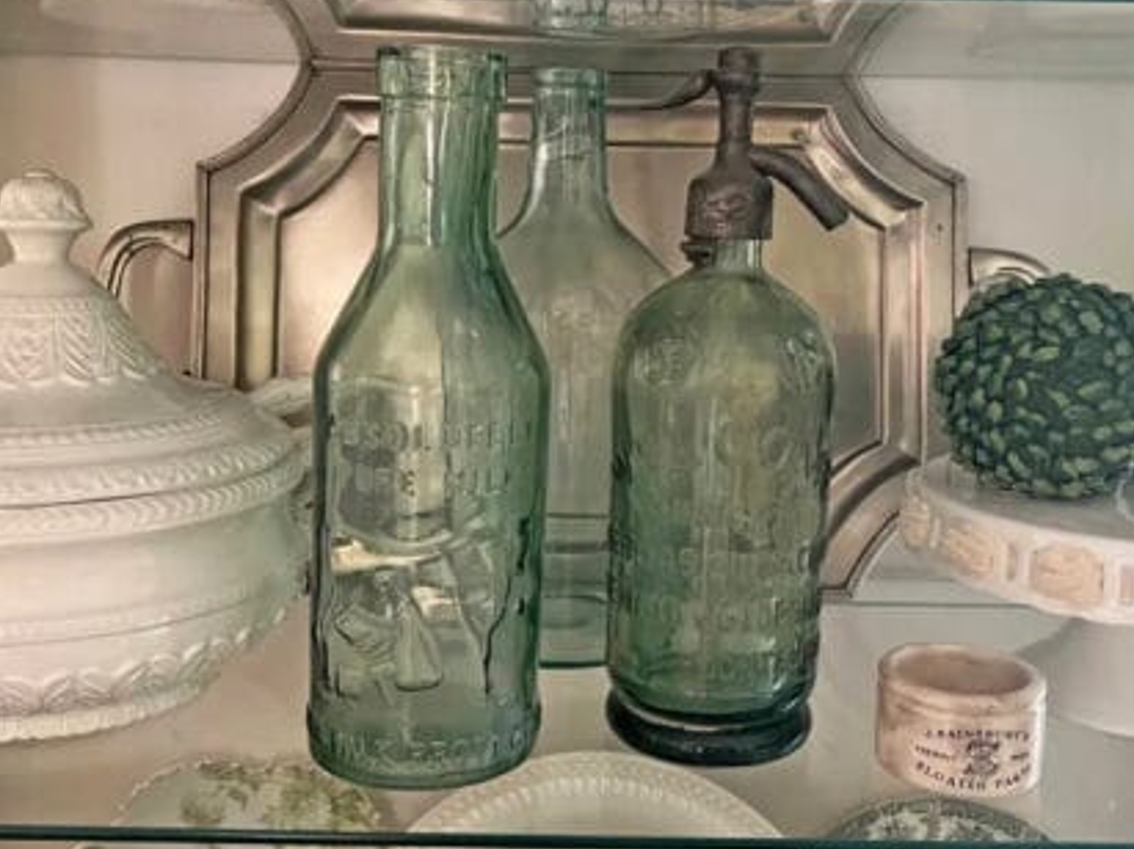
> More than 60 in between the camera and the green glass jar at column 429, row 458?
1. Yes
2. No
2
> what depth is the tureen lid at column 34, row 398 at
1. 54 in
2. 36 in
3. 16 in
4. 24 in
2
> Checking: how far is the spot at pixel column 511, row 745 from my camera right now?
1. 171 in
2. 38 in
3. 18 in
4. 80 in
2
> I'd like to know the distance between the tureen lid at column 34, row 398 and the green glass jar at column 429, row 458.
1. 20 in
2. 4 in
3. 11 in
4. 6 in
4
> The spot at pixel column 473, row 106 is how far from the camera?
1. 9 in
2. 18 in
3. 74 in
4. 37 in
4
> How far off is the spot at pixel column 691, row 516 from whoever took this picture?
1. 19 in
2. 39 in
2
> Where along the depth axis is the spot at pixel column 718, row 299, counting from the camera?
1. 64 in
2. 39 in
2
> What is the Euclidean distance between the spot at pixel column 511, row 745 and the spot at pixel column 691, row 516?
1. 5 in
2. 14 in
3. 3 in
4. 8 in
1
